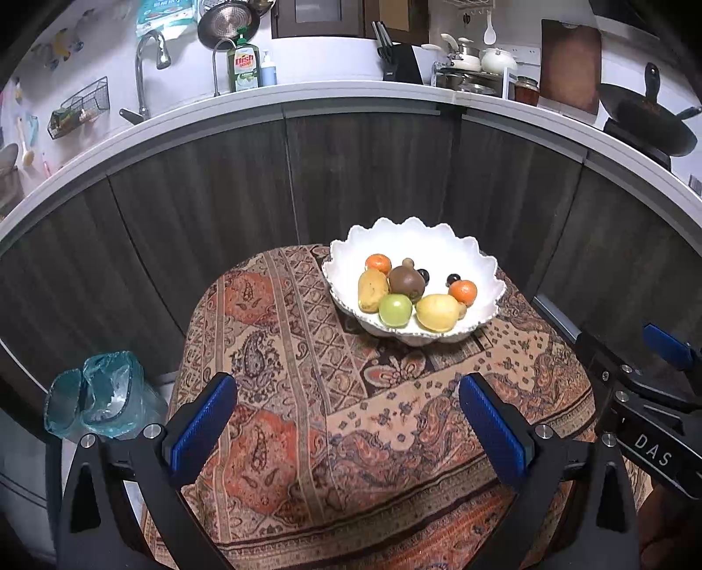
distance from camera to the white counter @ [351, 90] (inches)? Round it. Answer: approx. 17 in
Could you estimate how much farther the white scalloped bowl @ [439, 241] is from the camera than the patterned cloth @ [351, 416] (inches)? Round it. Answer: approx. 7 in
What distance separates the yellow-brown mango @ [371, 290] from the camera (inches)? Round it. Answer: approx. 16 in
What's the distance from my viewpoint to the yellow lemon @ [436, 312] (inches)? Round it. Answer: approx. 14 in
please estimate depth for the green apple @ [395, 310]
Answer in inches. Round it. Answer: approx. 14 in
